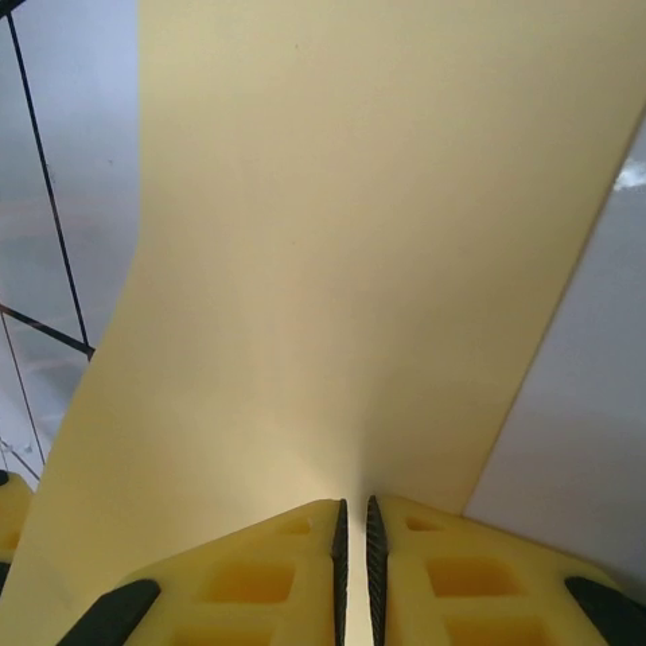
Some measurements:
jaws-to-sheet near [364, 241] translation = 0.0 cm right, then 4.9 cm up, then 0.7 cm forward
